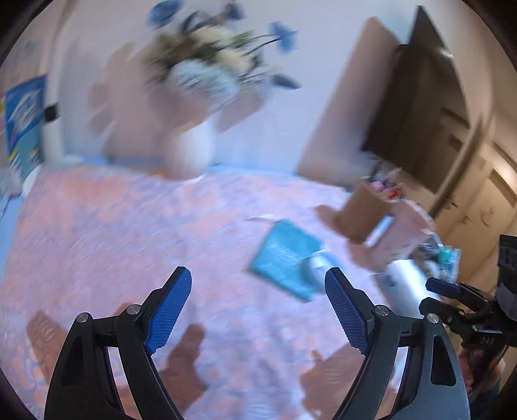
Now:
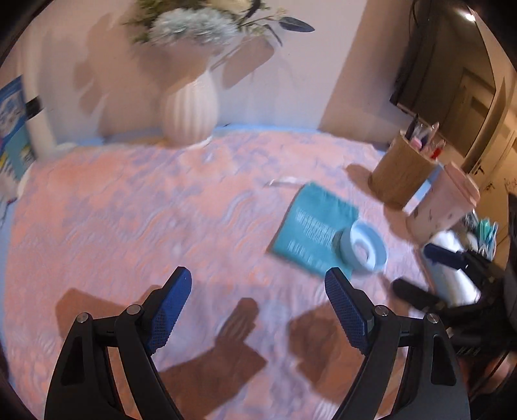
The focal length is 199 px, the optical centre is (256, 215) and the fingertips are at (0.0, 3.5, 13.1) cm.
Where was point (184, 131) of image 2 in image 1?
[183, 167]
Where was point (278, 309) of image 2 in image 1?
[256, 313]
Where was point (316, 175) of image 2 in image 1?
[289, 214]
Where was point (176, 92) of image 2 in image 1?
[182, 133]
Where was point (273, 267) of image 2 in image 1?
[251, 281]
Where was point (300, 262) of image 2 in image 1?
[274, 279]
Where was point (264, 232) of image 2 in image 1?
[245, 255]
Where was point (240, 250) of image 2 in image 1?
[226, 268]
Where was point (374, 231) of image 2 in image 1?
[337, 260]
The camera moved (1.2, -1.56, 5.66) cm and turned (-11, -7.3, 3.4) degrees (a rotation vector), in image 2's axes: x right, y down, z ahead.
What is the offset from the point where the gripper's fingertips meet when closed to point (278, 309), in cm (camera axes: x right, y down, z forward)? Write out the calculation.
In image 1: (256, 313)
Lens distortion: small
Corrected for the turn = (256, 313) rotated by (11, 7.3, -3.4) degrees = (285, 269)
Shift in y = 269 − 309 = -40 px
Pixels from centre = 269 − 215 = 54 px
Depth = (focal length × move down − pixels from centre × move ahead) / shift = (199 × (-1.56) − 54 × 5.66) / (-40) = (-310.44 − 305.64) / (-40) = -616.08 / (-40) = 15.4 cm
Right of the camera ≈ 1.9 cm
Down from the camera ≈ 7.9 cm
Offset = (right, down, depth) − fingertips = (1.9, 7.9, 15.4) − (0.0, 3.5, 13.1) = (1.9, 4.4, 2.3) cm
Between the fingers? no
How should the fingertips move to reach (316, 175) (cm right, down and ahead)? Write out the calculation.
In image 1: (289, 214)
Lens distortion: small
Corrected for the turn = (289, 214) rotated by (11, 7.3, -3.4) degrees = (316, 172)
Shift in y = 172 − 175 = -3 px, too small to triangulate
Estimated depth ≈ 29.9 cm
Right of the camera ≈ 9.5 cm
Down from the camera ≈ -6.3 cm
Offset = (right, down, depth) − fingertips = (9.5, -6.3, 29.9) − (0.0, 3.5, 13.1) = (9.5, -9.8, 16.8) cm
Between the fingers? no
